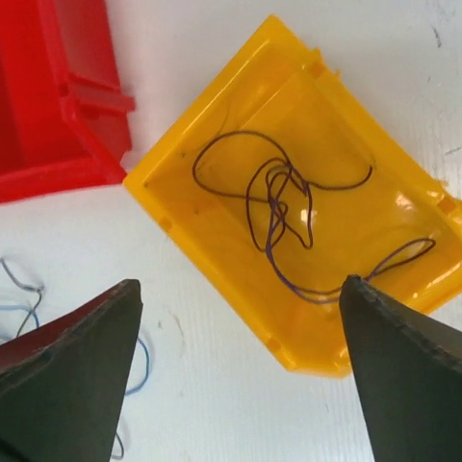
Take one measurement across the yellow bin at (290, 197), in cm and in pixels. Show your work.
Physical size ≈ 11.7 cm
Edge pixels: (224, 296), (388, 136)
Size in the image = sqrt((388 - 224)^2 + (296 - 136)^2) = 229 px
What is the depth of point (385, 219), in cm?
27.0
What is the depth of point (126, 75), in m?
0.303
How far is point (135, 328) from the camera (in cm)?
14.0
